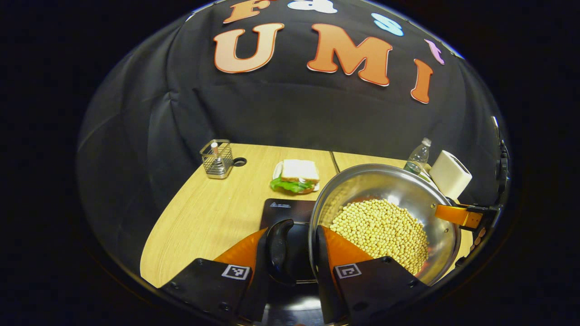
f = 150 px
the spot at (257, 76) camera distance (cm): 45.9
farther item, the spot at (267, 234) vs the spot at (264, 101): spot at (264, 101)
nearer item, the spot at (389, 85) vs the spot at (181, 164): spot at (389, 85)
the spot at (359, 97) z distance from camera (cm): 47.1
the spot at (195, 88) depth from viewpoint (cm): 49.9
